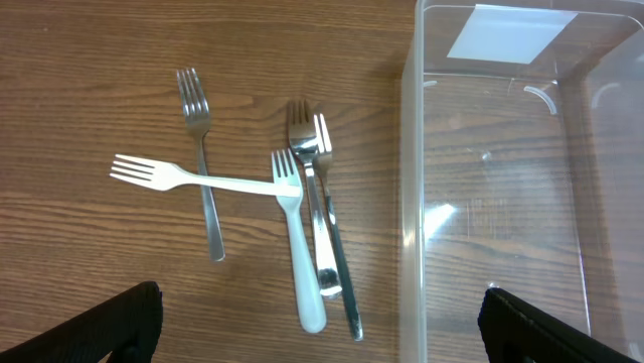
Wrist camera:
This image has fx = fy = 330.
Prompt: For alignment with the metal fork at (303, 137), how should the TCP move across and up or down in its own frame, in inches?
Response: left: 0.7 and down: 1.0

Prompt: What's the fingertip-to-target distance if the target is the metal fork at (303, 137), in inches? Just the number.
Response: 8.9

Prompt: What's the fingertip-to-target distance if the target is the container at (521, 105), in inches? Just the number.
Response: 12.9

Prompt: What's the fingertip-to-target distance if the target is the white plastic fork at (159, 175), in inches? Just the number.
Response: 10.3

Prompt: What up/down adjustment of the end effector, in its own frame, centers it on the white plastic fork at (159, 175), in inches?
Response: down: 2.2

